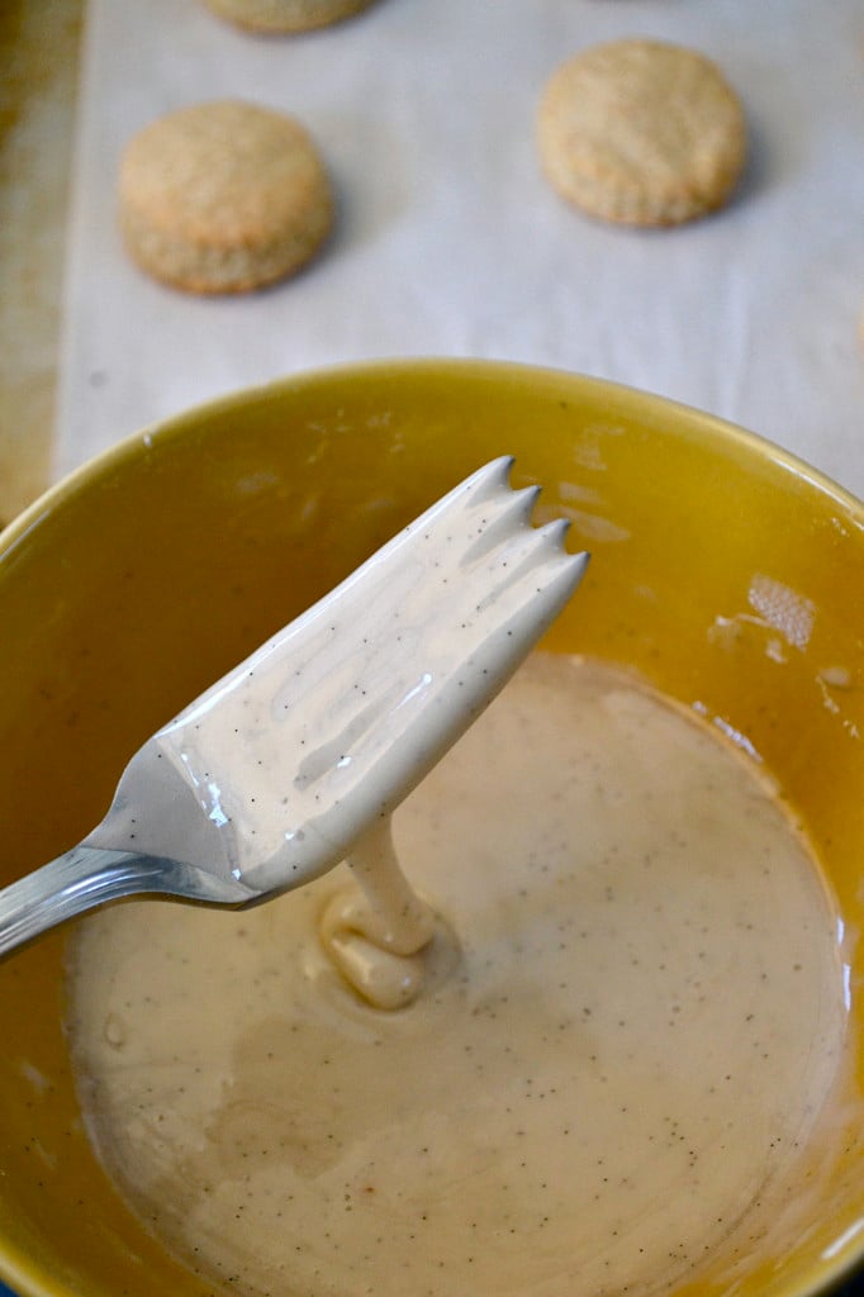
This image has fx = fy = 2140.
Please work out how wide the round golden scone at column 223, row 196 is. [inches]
Something like 2 in.
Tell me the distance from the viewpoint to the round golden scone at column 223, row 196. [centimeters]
I'd estimate 56 cm.
